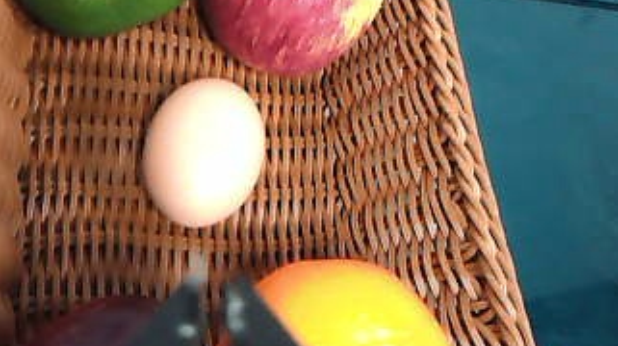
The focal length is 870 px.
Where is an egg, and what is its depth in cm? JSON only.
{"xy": [205, 150], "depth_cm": 30.9}
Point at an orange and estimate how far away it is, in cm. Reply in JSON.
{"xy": [355, 318], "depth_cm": 27.0}
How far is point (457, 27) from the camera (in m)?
0.439
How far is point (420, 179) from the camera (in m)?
0.335
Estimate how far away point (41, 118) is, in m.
0.334
